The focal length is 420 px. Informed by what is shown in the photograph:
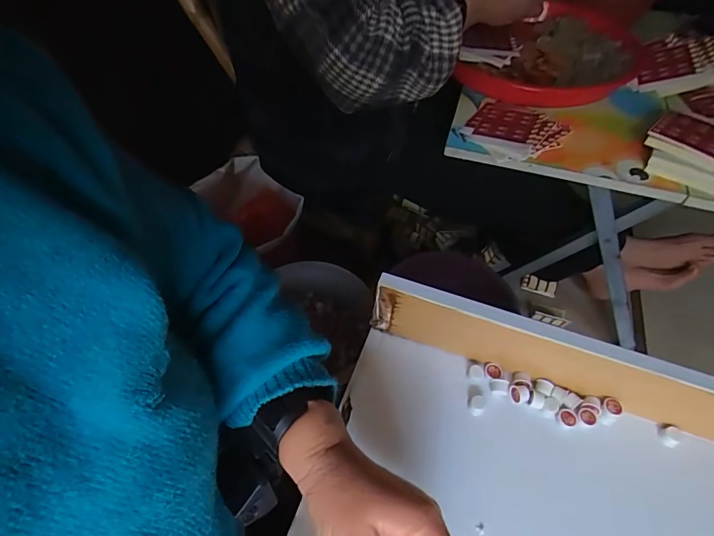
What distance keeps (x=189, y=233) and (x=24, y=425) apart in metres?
0.150

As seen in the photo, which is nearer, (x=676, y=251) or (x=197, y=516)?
(x=197, y=516)

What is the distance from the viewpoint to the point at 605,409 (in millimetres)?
388

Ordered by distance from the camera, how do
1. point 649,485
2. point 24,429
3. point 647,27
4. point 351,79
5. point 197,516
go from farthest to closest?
point 647,27 → point 351,79 → point 649,485 → point 197,516 → point 24,429

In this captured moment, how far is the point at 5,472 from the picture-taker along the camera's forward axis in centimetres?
15.2

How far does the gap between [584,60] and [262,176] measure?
58.9 centimetres

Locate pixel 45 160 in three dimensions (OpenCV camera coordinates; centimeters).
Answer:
(-13.1, -4.5, 17.5)

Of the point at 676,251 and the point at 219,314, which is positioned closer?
the point at 219,314

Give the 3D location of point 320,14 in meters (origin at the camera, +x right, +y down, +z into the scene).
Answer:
(-0.043, -0.293, 0.481)

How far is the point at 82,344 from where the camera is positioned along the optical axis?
0.177 metres

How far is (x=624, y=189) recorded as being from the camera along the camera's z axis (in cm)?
52.9

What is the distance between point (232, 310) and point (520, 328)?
0.244 meters

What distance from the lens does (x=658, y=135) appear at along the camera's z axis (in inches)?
21.06

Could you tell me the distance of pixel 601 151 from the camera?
55.6cm

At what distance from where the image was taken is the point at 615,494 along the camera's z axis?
0.372m

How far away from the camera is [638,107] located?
2.068 feet

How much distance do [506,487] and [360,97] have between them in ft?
1.637

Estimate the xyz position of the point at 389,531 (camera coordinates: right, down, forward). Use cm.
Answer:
(1.8, 14.8, 23.4)

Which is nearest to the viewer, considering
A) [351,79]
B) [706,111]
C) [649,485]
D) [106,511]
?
[106,511]

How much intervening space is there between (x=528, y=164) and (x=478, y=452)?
1.177 feet

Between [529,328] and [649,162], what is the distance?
331 mm

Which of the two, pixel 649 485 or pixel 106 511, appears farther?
pixel 649 485

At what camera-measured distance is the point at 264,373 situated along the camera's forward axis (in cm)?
28.1
